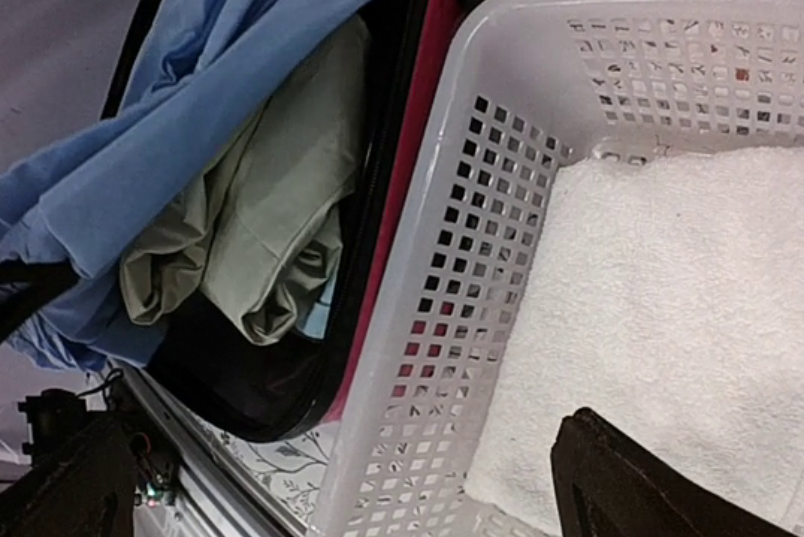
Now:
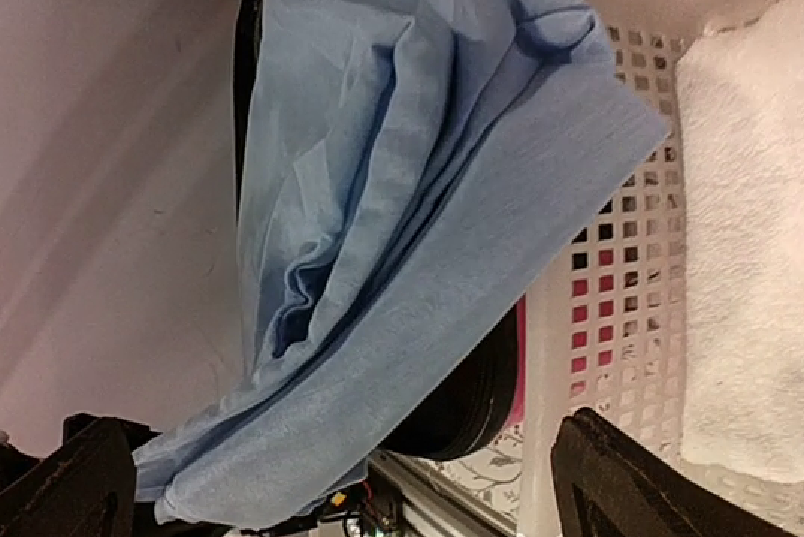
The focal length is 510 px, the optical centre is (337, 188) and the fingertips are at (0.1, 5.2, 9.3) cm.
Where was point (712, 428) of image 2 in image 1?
[497, 474]
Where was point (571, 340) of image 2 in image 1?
[405, 348]
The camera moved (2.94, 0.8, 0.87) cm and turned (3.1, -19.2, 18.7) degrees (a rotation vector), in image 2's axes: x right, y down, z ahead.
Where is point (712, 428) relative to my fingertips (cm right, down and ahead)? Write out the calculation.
In image 1: (497, 474)
Lens distortion: too large to triangulate
Depth ~ 15.6 cm
Right of the camera ~ 15.6 cm
Down from the camera ~ 10.0 cm
From the fingertips = (right, down, depth) - fingertips = (15.6, 10.0, 15.6) - (0.1, 5.2, 9.3) = (15.5, 4.8, 6.3) cm
Is that point where the fingertips would close? no
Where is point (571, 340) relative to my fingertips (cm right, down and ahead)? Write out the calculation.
In image 1: (405, 348)
Lens distortion: too large to triangulate
Depth ~ 17.7 cm
Right of the camera ~ 9.1 cm
Down from the camera ~ 5.9 cm
From the fingertips = (right, down, depth) - fingertips = (9.1, 5.9, 17.7) - (0.1, 5.2, 9.3) = (9.0, 0.7, 8.4) cm
Is that point where the fingertips would close? no
